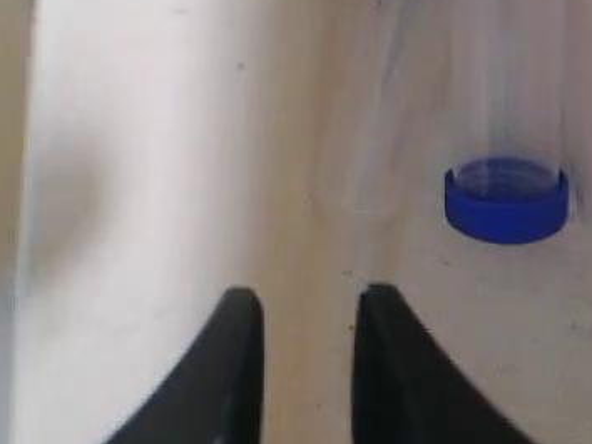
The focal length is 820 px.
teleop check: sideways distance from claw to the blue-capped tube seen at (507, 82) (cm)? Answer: right: 6.0
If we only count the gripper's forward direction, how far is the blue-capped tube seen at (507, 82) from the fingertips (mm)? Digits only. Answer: 131
